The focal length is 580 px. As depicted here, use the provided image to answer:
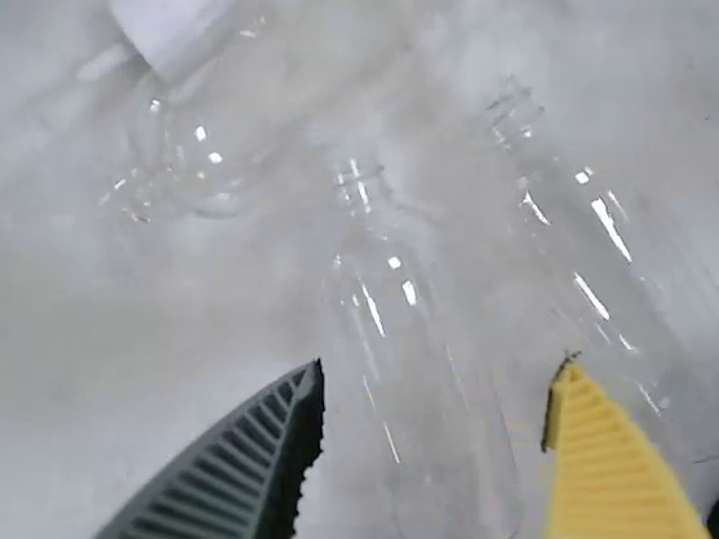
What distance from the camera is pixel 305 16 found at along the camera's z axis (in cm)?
17.0

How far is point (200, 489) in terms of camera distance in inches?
3.59

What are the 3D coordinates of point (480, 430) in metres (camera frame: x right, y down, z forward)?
(0.041, 0.054, 0.196)

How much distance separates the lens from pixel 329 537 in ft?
0.659

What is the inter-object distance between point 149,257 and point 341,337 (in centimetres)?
6.5

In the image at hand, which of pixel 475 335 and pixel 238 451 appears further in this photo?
pixel 475 335

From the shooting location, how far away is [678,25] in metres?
0.176

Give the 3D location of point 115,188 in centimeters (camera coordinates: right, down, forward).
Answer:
(-7.3, -2.4, 17.6)

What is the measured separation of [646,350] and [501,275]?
0.183ft

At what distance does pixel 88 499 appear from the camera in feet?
0.637

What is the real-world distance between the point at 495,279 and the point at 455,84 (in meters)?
0.061

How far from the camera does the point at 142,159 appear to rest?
175mm

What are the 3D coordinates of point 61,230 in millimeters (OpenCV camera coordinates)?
(-90, -12, 178)

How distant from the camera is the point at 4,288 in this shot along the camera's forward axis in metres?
0.180

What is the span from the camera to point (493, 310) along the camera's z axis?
0.189 meters

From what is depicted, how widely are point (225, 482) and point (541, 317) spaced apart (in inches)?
5.01

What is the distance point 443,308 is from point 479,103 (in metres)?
0.064

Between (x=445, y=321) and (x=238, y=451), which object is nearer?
(x=238, y=451)

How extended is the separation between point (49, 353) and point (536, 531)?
6.85 inches

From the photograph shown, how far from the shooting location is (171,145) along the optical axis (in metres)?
0.175
